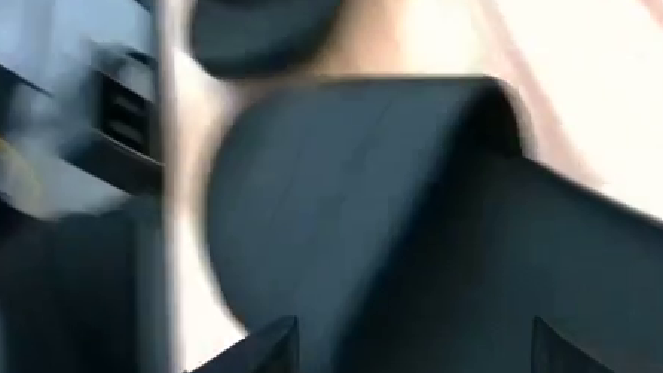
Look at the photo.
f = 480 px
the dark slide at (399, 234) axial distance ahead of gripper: 26mm
